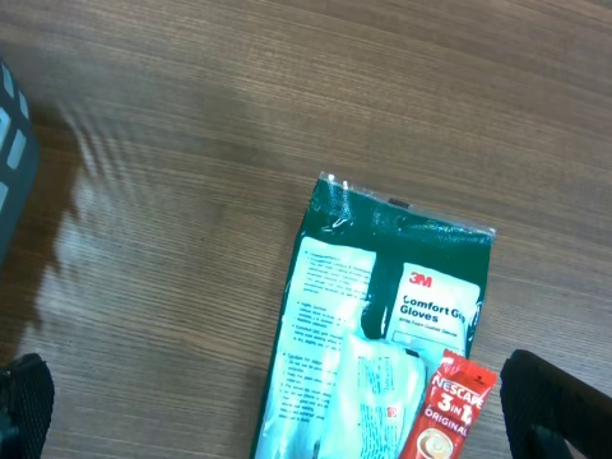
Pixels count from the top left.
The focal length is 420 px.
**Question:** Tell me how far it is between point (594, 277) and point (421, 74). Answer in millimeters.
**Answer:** That's roughly 210 millimeters.

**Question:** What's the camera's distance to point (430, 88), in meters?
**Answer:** I'd say 0.339 meters.

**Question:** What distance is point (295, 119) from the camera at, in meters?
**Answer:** Its depth is about 0.311 meters.

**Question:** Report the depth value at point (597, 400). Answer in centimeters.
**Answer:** The camera is 7.5 centimeters from point (597, 400).

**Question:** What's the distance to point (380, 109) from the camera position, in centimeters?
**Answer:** It's 32.7 centimeters away.

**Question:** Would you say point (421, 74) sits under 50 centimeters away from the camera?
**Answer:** Yes

